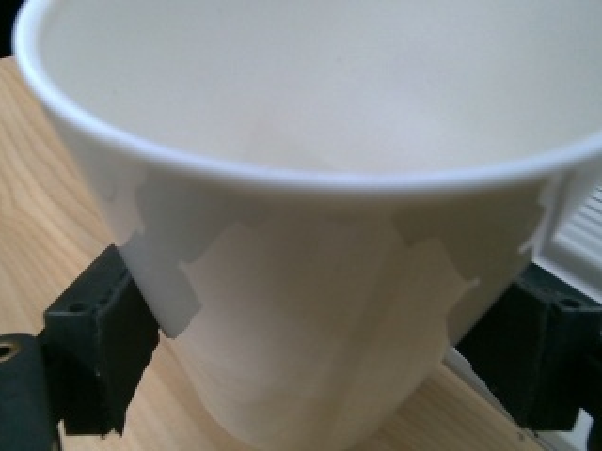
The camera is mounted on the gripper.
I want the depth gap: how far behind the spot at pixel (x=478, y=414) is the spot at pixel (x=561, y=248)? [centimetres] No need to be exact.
4 cm
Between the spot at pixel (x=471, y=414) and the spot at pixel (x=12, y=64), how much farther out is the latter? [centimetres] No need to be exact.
17 cm
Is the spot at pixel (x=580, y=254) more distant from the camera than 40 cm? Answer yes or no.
No
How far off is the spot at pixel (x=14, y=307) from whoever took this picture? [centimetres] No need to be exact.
18 cm
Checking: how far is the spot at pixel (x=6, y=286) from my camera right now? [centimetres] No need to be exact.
19 cm
